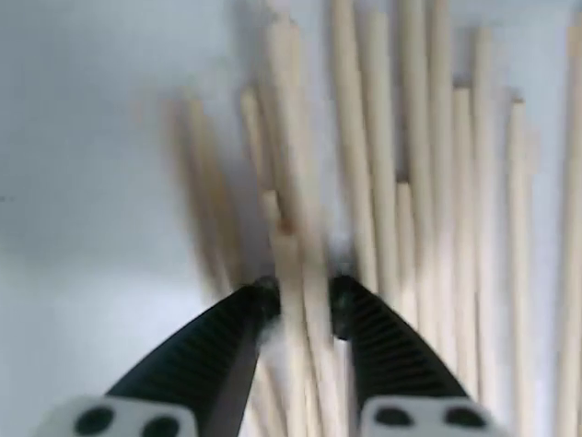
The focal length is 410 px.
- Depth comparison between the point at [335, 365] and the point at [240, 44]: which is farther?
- the point at [335, 365]
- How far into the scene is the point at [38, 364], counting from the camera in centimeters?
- 14.3 centimetres
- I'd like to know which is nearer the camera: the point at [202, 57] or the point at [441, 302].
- the point at [202, 57]
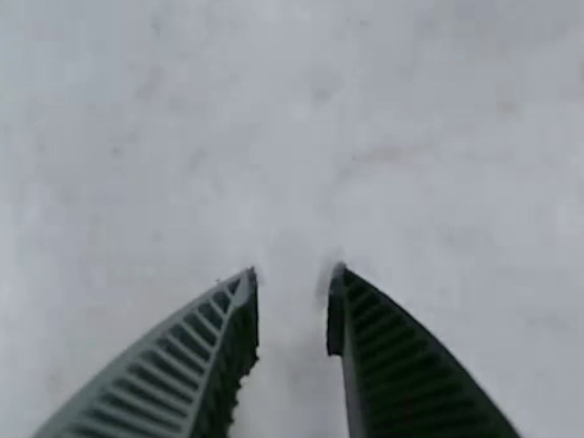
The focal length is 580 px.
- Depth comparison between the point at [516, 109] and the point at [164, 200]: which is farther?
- the point at [164, 200]
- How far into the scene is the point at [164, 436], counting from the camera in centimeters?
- 9.0 centimetres
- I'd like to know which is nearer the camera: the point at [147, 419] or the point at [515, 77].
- the point at [147, 419]
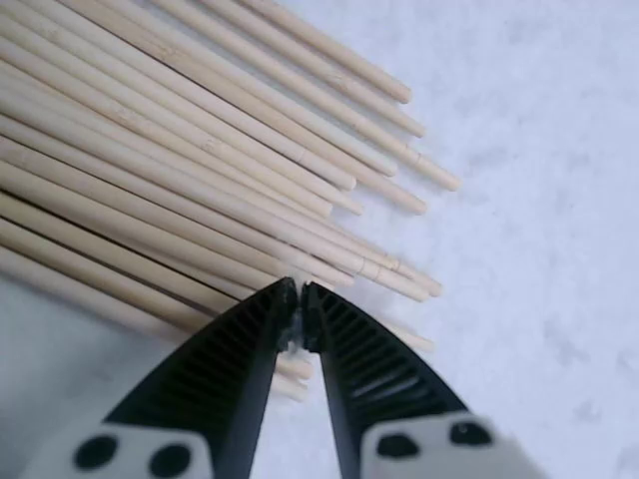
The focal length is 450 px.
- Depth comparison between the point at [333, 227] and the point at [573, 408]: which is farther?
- the point at [573, 408]
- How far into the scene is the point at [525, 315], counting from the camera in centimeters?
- 17.2 centimetres
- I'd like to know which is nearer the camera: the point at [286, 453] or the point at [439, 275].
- the point at [286, 453]
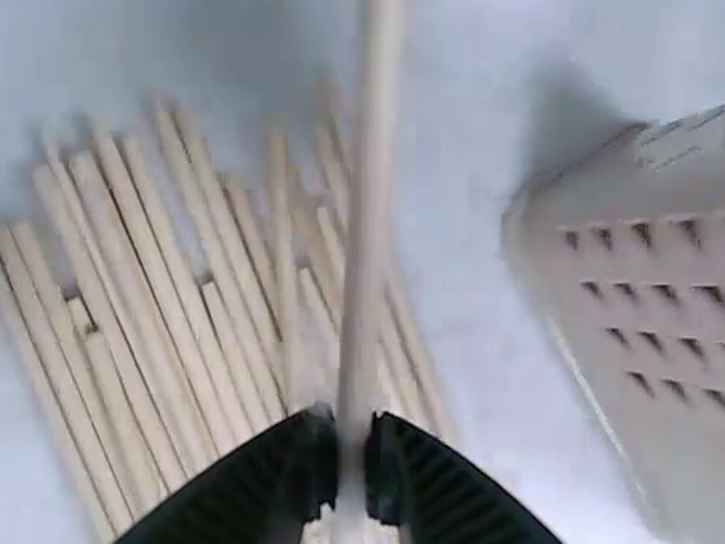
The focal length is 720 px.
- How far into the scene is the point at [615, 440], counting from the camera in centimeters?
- 24.4 centimetres
